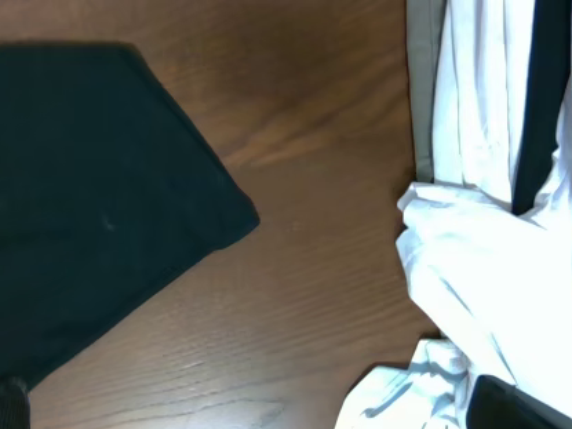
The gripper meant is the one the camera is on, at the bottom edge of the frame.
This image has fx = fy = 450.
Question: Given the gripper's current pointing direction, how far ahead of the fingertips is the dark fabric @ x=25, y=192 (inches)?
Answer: 10.4 in

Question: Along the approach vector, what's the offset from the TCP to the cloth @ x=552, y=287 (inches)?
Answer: 7.0 in

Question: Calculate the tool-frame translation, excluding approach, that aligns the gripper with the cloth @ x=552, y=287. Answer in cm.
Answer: 19.6 cm right; 7.2 cm down

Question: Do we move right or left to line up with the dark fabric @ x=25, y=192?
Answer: Left

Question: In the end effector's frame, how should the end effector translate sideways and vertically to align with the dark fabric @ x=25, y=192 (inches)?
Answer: 6.9 in left; 1.4 in down

